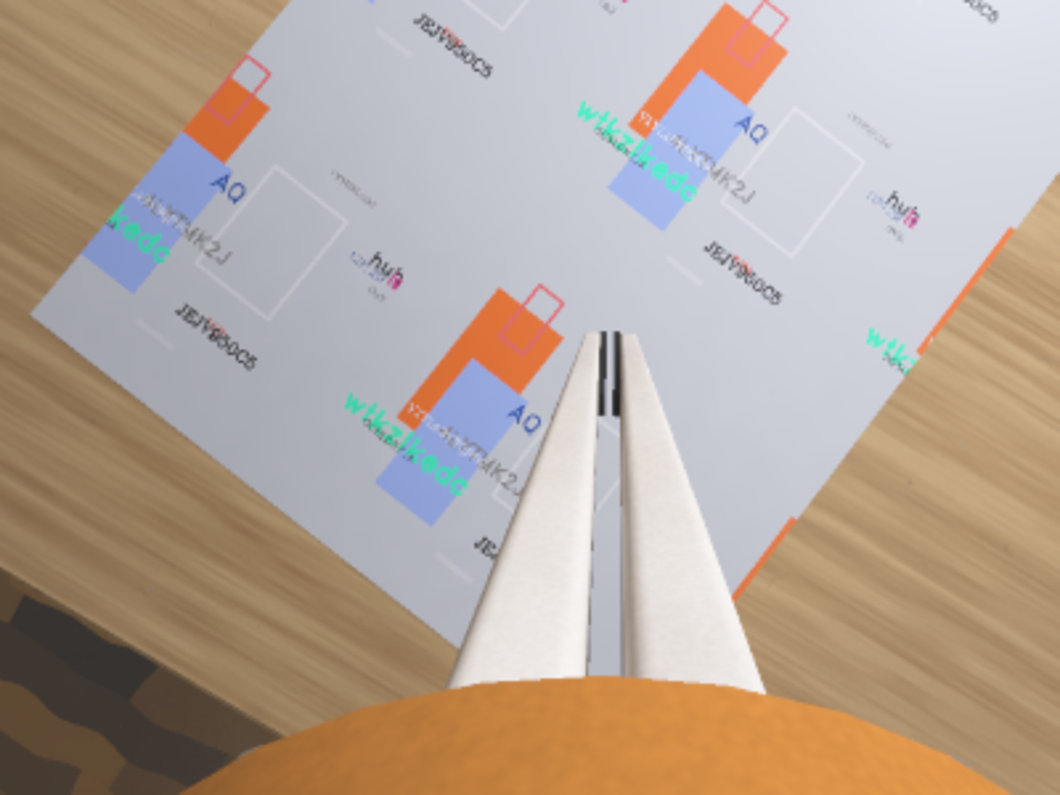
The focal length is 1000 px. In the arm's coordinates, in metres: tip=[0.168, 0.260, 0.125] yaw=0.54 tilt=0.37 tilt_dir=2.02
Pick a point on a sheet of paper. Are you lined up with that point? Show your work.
Sheet of paper: at (629, 123)
Spot straight below the gripper: (594, 338)
Gap right in the image: about 0.009 m
Gap up in the image: about 0.064 m
Image right, in the arm's axes = (cos(yaw), sin(yaw)) = (cos(0.54), sin(0.54)) = (0.858, 0.514)
Image up, in the arm's axes = (-sin(yaw), cos(yaw)) = (-0.514, 0.858)
Move = gap right * image right + gap up * image up = 0.009 * (0.858, 0.514) + 0.064 * (-0.514, 0.858) = (-0.025, 0.060) m
Target = tip + move = (0.168, 0.260) + (-0.025, 0.060) = (0.143, 0.320) m
Length of the move = sqrt((-0.025)^2 + 0.060^2) = 0.065 m
Lined up (within 0.02 m)? 0.065 >= 0.02, so no
